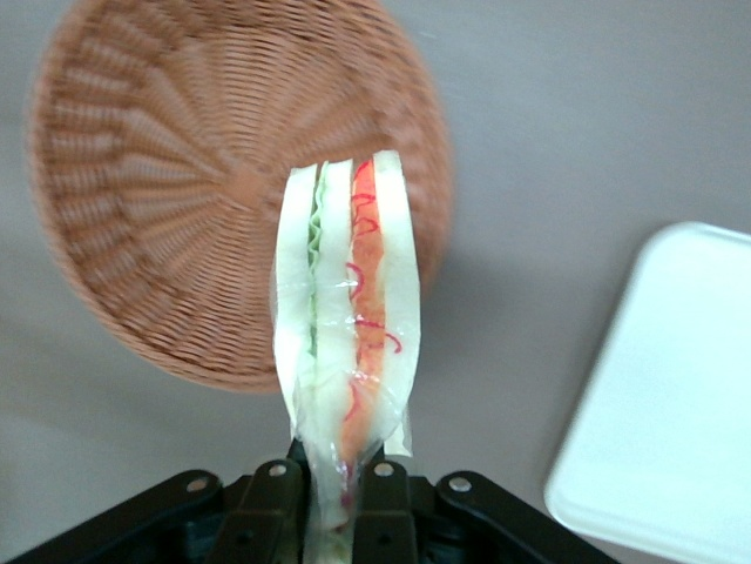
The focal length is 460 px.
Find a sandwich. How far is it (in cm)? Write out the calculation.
Location: (347, 319)
Opposite edges: (276, 357), (418, 357)
Span in the image = 418 - 276 = 142 px
Actual span ≈ 4.6 cm
Distance = focal length × actual span / span in the image = 460 × 4.6 / 142 = 14.9 cm
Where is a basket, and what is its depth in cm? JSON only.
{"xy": [153, 188], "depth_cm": 35.4}
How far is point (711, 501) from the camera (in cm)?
37.2
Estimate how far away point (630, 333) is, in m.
0.35
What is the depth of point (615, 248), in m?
0.33
